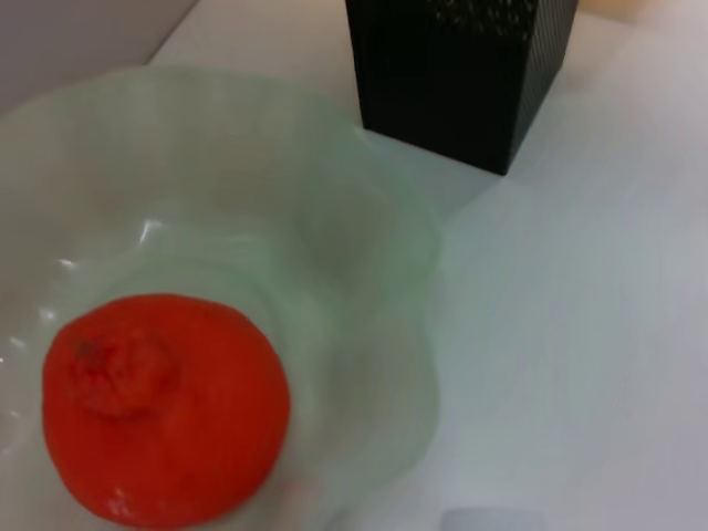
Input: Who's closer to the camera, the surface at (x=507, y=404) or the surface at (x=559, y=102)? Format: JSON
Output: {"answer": "surface at (x=507, y=404)"}
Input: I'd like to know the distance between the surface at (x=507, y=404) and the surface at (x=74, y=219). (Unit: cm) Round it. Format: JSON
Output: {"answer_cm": 19}
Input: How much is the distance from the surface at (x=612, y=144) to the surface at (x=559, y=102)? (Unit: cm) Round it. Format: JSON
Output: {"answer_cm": 3}
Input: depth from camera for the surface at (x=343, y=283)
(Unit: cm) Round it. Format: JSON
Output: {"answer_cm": 27}
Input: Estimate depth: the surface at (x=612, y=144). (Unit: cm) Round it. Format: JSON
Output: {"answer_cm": 30}
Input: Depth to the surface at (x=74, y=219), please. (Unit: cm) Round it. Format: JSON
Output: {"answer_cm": 29}
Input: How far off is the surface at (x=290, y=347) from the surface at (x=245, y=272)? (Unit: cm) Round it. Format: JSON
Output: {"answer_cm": 4}
